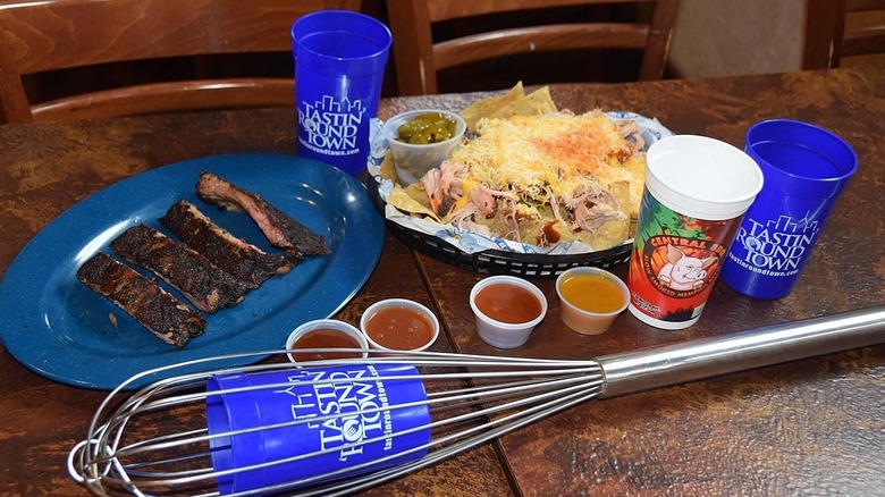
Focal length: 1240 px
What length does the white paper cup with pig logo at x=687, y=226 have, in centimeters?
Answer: Around 14.4 centimeters long.
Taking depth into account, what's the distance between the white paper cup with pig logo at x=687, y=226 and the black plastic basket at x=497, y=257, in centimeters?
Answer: About 15.6 centimeters.
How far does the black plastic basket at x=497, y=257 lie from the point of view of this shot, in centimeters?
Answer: Close to 95.9 centimeters.
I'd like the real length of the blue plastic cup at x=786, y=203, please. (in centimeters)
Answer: I'd put the blue plastic cup at x=786, y=203 at 14.0 centimeters.
